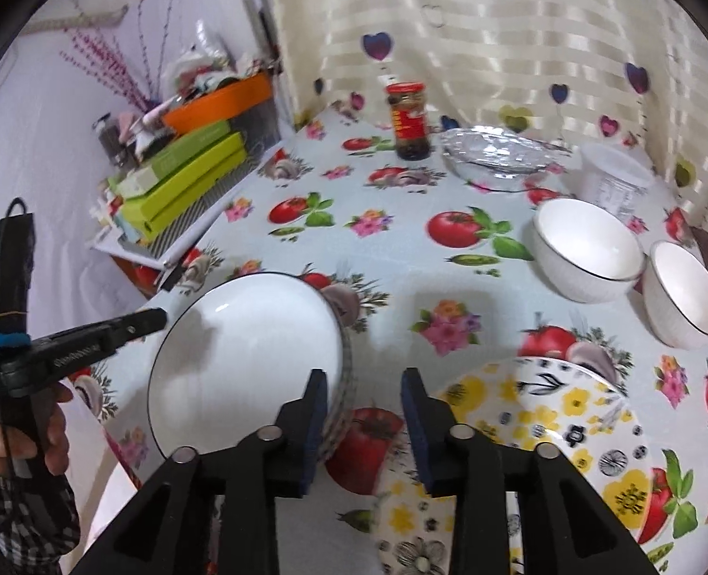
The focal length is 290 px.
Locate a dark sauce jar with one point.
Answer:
(411, 120)

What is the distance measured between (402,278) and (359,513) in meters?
0.215

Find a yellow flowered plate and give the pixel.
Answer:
(527, 444)

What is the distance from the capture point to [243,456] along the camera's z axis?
63mm

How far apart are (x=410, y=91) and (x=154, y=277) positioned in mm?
1007

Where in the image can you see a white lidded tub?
[614,179]

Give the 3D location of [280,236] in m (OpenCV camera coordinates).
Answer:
(-0.100, -0.070, 0.385)

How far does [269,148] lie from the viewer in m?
0.703

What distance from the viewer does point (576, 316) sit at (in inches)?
8.29

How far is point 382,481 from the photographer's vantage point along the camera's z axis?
12.9 cm

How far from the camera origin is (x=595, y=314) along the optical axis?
8.07 inches

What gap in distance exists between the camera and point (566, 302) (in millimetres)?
223

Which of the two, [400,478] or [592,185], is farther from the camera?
[592,185]

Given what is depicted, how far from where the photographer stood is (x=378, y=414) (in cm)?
20.2

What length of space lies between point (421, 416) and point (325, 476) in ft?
0.452

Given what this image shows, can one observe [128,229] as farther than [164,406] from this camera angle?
Yes

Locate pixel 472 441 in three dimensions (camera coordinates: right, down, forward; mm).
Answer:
(33, 42, 67)

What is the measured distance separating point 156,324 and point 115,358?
23.8cm

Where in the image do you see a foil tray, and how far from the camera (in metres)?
[499,153], 0.417 metres

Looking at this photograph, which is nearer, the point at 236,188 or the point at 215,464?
the point at 215,464

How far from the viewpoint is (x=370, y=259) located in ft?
1.029
